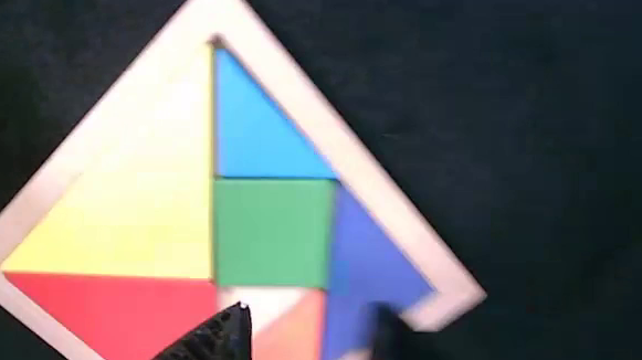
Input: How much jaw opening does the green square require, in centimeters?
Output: 3.5 cm
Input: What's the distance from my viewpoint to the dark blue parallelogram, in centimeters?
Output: 15.7 cm
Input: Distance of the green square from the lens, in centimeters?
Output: 15.3 cm
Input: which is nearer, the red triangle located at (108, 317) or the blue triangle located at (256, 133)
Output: the blue triangle
